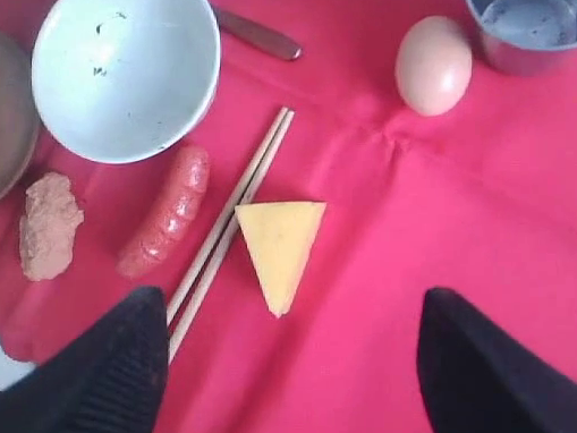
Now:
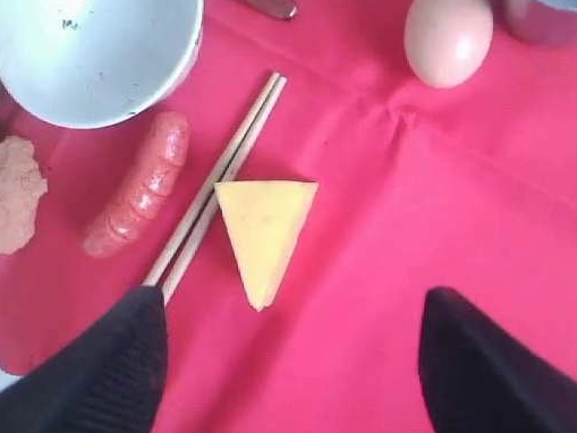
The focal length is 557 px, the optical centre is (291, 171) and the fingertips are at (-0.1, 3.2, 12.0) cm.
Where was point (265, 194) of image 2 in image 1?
[280, 213]
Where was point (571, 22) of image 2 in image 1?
[537, 58]
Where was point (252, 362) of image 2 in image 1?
[273, 365]
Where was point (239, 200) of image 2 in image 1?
[257, 219]
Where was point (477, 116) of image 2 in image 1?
[463, 139]
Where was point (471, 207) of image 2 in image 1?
[461, 218]
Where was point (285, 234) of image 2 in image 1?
[298, 248]
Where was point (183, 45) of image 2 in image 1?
[203, 88]
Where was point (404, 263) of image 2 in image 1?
[404, 269]
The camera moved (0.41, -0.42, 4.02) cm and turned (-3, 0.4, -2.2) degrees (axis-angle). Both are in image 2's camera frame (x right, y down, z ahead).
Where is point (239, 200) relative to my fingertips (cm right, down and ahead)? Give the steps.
In image 1: (257, 219)
Lens distortion: small
Corrected for the turn = (257, 219) rotated by (3, -0.4, 2.2) degrees = (252, 188)
Disparity in x = 252 − 239 = 13 px
Pixels from centre = 252 − 291 = -39 px
Depth = (focal length × move right − pixels from centre × move ahead) / disparity = (557 × 0.41 − (-39) × 4.02) / 13 = (228.37 − (-156.78)) / 13 = 385.15 / 13 = 29.6 cm
Right of the camera = (x − centre x) × depth / focal length = (239 − 291) × 29.6 / 557 = -2.8 cm
Down from the camera = (y − centre y) × depth / focal length = (200 − 171) × 29.6 / 557 = 1.5 cm
Offset = (right, down, depth) − fingertips = (-2.8, 1.5, 29.6) − (-0.1, 3.2, 12.0) = (-2.7, -1.7, 17.6) cm
Is that point where the fingertips would close? no
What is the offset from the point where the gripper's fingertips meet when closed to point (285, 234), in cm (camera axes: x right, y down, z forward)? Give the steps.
In image 1: (298, 248)
Lens distortion: small
Corrected for the turn = (298, 248) rotated by (3, -0.4, 2.2) degrees = (292, 219)
Disparity in y = 219 − 234 = -15 px
Pixels from centre = 219 − 171 = 48 px
Depth = (focal length × move down − pixels from centre × move ahead) / disparity = (557 × (-0.42) − 48 × 4.02) / (-15) = (-233.94 − 192.96) / (-15) = -426.9 / (-15) = 28.5 cm
Right of the camera = (x − centre x) × depth / focal length = (285 − 291) × 28.5 / 557 = -0.3 cm
Down from the camera = (y − centre y) × depth / focal length = (234 − 171) × 28.5 / 557 = 3.2 cm
Offset = (right, down, depth) − fingertips = (-0.3, 3.2, 28.5) − (-0.1, 3.2, 12.0) = (-0.2, 0.0, 16.5) cm
Is that point where the fingertips would close? no
